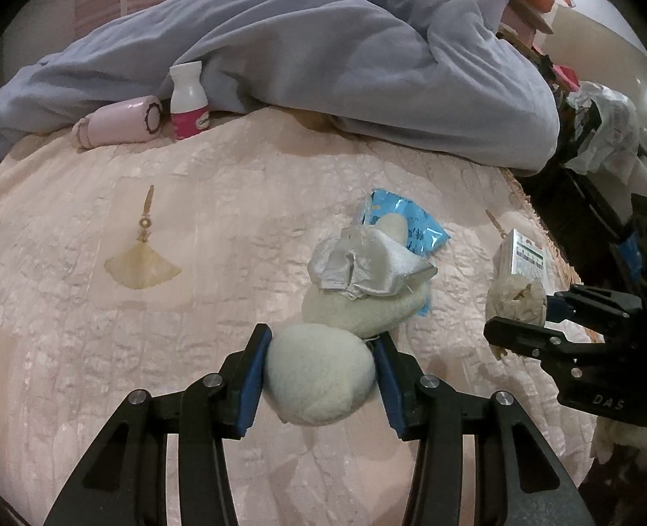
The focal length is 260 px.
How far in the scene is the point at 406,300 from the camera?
0.346ft

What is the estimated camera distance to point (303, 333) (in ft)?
0.325

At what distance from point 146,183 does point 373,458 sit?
0.299m

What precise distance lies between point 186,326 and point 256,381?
0.104 metres

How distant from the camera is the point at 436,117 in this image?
23.9 cm

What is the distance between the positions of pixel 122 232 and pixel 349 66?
27.8cm

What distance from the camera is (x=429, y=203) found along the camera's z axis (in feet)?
0.880

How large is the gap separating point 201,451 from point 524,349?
15.7 cm

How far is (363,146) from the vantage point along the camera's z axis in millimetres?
301

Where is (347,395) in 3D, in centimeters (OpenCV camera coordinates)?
(0.8, 4.5, 8.2)

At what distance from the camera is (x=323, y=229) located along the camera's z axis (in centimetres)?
23.4

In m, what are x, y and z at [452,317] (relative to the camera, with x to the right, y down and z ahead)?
(0.109, 0.045, 0.199)

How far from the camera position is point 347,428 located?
0.464 ft

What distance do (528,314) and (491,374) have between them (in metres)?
0.078

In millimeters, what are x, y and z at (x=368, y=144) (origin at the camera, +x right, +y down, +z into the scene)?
(56, -148, 301)

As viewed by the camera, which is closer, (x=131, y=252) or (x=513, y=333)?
(x=513, y=333)

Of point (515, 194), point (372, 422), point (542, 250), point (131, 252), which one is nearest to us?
point (372, 422)

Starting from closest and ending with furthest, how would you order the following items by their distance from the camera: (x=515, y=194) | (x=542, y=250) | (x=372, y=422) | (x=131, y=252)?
(x=372, y=422) < (x=131, y=252) < (x=542, y=250) < (x=515, y=194)

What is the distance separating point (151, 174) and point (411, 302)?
0.847ft

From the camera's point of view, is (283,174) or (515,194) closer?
(283,174)

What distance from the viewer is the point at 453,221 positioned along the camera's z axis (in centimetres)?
26.1

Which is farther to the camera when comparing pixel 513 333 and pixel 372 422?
pixel 372 422

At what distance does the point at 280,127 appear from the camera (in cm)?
28.6
